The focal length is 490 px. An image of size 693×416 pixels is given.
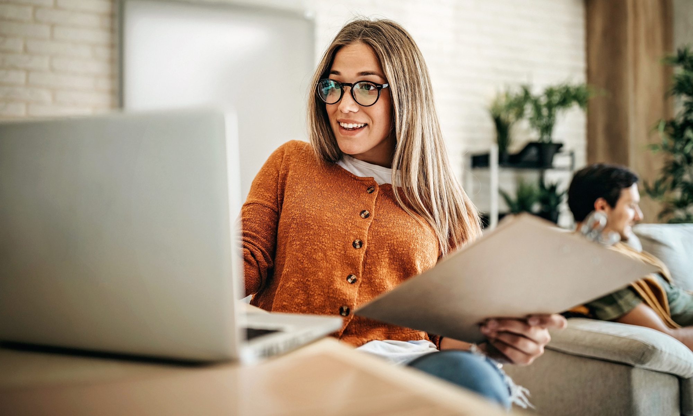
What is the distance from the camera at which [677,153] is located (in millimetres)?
3021

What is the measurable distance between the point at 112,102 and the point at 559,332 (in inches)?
100

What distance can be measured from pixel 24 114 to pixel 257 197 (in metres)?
2.07

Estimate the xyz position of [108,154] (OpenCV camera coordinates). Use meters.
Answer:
(-0.23, -0.05, 0.47)

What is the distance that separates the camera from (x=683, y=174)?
3072 mm

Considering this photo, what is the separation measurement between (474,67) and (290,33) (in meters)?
1.47

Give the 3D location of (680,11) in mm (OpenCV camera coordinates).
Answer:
(2439, -1438, 3561)

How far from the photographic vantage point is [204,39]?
9.47 feet

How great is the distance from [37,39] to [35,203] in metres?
2.62

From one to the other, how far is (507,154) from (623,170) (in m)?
1.60

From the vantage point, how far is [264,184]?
1239 millimetres

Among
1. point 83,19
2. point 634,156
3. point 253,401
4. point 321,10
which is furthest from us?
point 634,156

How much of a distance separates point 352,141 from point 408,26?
2.55 m

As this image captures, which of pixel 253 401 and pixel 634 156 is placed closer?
pixel 253 401

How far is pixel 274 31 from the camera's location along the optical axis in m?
3.05

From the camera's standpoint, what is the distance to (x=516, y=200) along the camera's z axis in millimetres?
3604

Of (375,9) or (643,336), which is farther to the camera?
(375,9)

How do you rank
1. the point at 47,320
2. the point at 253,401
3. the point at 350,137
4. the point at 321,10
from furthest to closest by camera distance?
the point at 321,10 → the point at 350,137 → the point at 47,320 → the point at 253,401

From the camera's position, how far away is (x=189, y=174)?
443 mm

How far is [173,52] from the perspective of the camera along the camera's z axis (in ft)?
9.23

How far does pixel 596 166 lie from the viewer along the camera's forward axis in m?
2.01

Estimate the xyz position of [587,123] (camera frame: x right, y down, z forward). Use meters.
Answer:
(2.06, -0.72, 4.16)

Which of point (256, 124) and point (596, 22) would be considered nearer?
point (256, 124)
